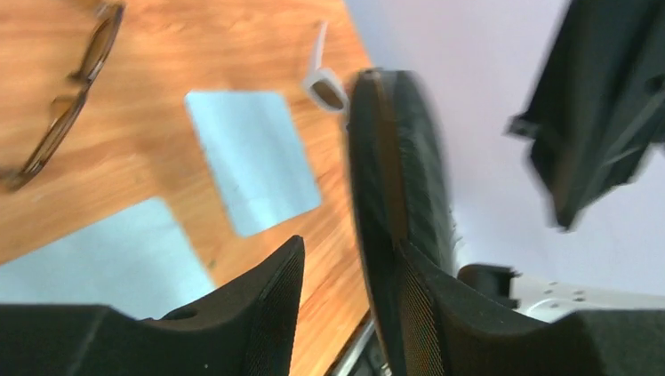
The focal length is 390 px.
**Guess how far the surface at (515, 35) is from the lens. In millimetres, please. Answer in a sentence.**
The surface at (515, 35) appears at a camera distance of 589 mm.

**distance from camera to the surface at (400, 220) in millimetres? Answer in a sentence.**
The distance between the lens and the surface at (400, 220) is 140 mm.

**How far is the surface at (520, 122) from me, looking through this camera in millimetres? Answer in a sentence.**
The surface at (520, 122) lies at roughly 244 mm from the camera.

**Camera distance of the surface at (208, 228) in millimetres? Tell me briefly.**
The surface at (208, 228) is at a depth of 325 mm.

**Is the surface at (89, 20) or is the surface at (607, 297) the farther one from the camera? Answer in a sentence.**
Checking the surface at (89, 20) against the surface at (607, 297), the farther from the camera turns out to be the surface at (607, 297).

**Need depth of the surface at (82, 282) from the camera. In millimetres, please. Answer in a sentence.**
Seen from the camera, the surface at (82, 282) lies at a depth of 243 mm.

